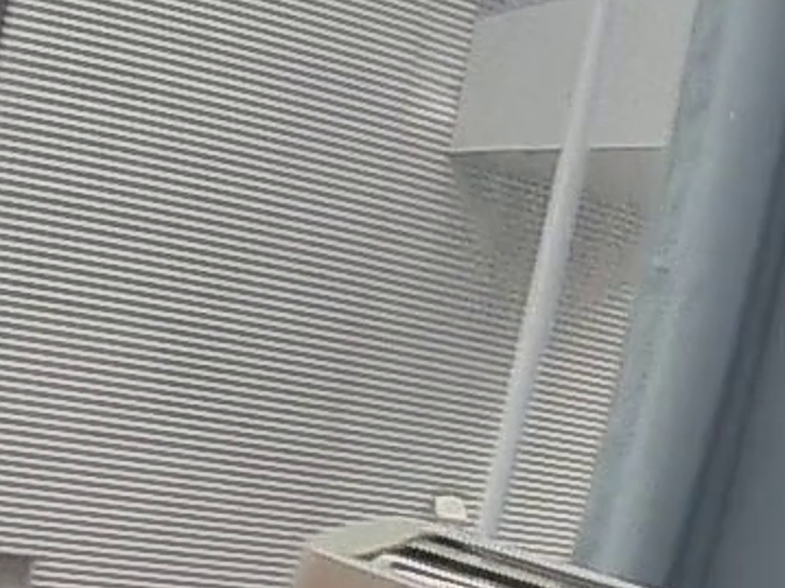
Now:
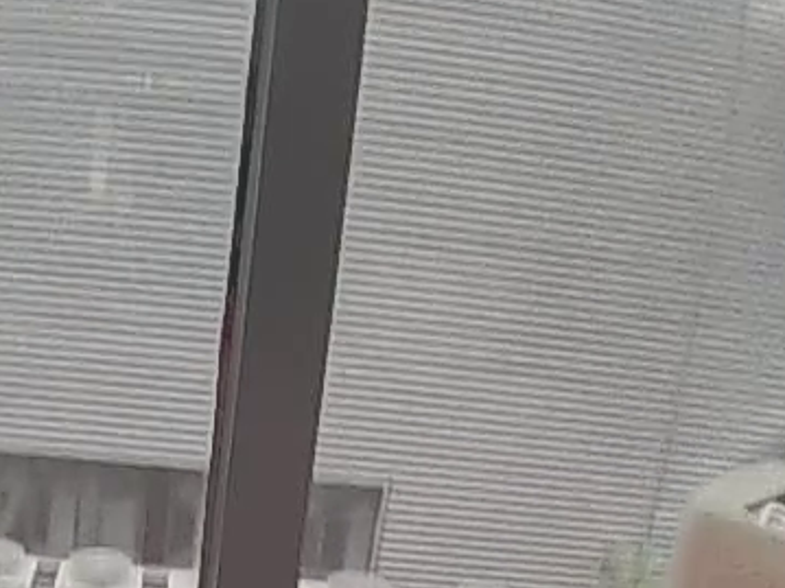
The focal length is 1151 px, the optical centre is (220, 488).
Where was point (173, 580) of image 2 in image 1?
out of view
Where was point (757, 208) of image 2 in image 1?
[390, 272]
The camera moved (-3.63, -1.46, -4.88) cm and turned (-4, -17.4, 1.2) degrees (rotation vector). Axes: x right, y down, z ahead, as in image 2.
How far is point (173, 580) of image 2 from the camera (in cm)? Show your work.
In image 1: out of view, so can't triangulate
Estimated depth: about 99.6 cm
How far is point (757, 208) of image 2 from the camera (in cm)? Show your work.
In image 1: (390, 272)
Lens distortion: too large to triangulate
Estimated depth: about 88.2 cm
